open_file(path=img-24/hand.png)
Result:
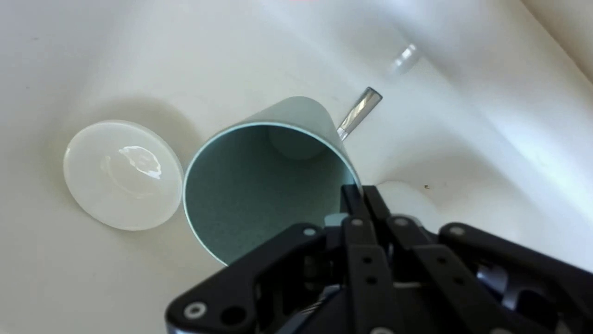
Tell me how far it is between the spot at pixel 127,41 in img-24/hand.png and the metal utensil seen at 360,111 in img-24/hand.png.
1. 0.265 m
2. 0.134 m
1
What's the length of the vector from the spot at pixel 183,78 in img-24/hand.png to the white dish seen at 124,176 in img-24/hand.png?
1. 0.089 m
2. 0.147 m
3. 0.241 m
2
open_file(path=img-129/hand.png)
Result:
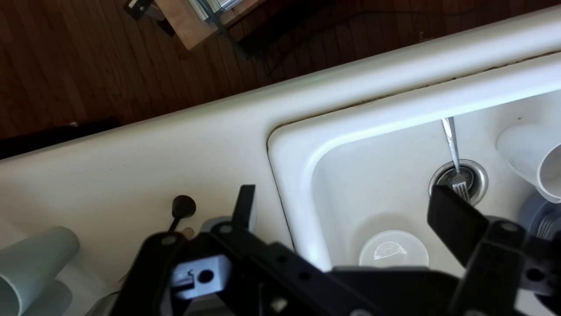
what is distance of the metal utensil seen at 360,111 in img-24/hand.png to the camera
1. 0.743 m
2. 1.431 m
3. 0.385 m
3
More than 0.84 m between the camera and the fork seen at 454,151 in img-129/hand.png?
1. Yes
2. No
2
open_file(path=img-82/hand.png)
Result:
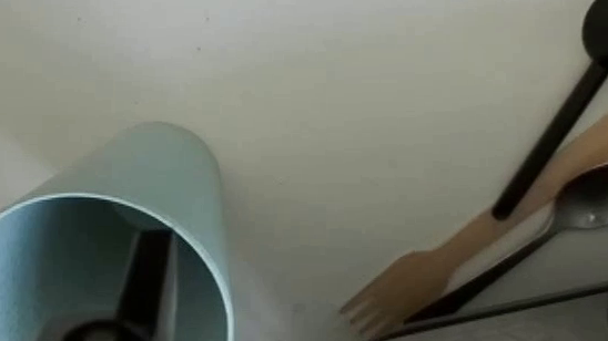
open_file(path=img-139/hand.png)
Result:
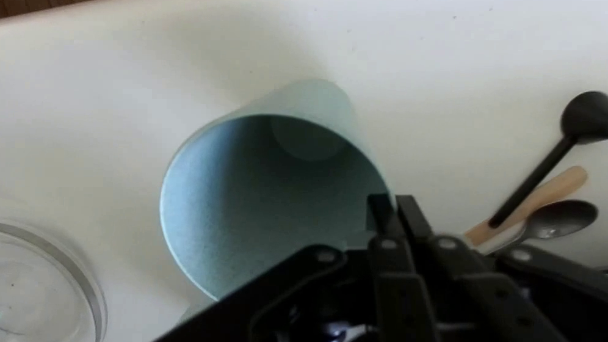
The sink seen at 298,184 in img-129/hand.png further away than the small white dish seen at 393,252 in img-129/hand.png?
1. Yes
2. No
2
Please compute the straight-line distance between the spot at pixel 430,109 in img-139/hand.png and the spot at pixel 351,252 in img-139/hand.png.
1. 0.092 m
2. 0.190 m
2
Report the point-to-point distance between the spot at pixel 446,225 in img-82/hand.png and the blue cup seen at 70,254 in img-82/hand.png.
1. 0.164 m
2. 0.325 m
1
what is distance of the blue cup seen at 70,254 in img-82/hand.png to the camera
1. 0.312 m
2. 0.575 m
1
